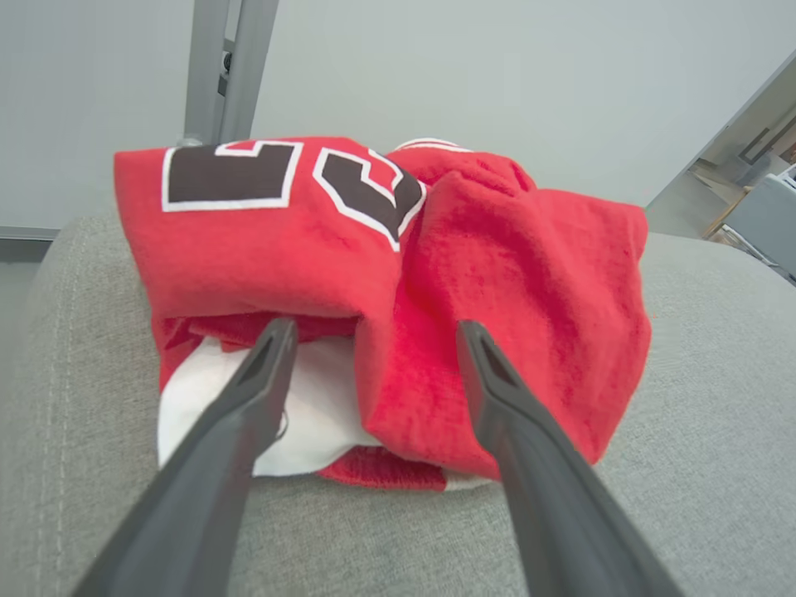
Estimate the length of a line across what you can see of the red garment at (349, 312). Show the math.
True span ≈ 18.0 cm
Endpoints: (151, 305), (648, 323)
Apparent span = √((648 − 151)² + (323 − 305)²) = 497 px
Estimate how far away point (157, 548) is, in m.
0.057
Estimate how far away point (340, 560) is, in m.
0.141
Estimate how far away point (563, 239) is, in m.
0.158
